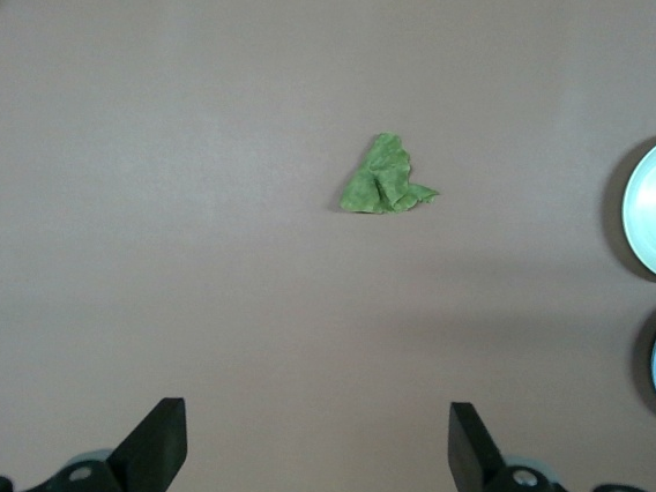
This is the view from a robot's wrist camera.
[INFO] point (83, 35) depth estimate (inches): 23.3
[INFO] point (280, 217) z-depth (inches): 23.2
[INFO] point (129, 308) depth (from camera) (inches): 23.9
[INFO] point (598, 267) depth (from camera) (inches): 22.4
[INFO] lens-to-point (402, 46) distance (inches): 22.4
